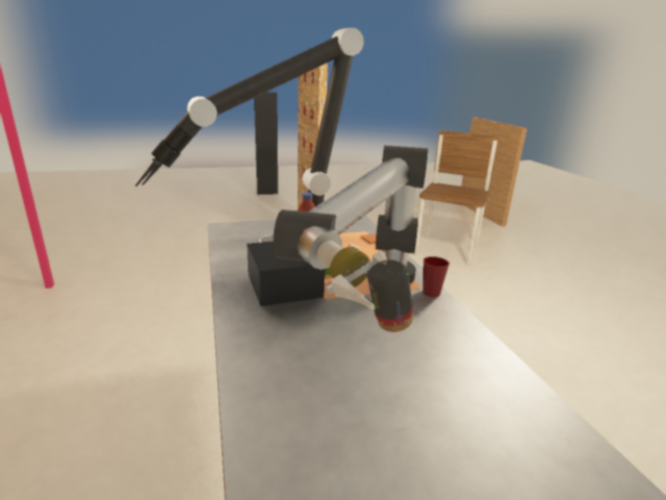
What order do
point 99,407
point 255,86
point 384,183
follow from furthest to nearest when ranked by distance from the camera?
point 99,407
point 255,86
point 384,183

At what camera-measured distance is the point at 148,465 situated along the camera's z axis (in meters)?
1.453

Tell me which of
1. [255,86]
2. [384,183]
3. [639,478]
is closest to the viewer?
[639,478]

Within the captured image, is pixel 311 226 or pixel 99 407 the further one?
pixel 99 407

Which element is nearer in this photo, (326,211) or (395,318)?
(395,318)

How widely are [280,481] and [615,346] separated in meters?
2.216

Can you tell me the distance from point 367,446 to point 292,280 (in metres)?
0.456

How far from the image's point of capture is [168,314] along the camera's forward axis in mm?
2308

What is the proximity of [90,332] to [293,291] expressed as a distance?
158.2cm

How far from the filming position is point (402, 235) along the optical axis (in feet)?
3.608

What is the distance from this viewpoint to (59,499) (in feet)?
4.358

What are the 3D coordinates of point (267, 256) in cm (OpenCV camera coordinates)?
(-16.1, 1.7, 106.4)

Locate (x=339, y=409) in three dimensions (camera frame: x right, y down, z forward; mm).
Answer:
(12, 273, 733)

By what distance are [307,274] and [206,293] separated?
1.655m

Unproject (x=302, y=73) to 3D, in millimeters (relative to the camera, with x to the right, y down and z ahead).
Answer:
(-87, -500, 1216)

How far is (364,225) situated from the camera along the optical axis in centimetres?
158.0

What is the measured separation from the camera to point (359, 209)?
2.902 ft

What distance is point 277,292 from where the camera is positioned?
3.367 feet

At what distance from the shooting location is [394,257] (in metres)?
1.136

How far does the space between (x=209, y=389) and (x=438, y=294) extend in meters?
1.150

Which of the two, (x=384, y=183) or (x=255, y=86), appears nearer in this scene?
(x=384, y=183)

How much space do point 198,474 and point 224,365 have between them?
83.1 centimetres

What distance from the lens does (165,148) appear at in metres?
1.157
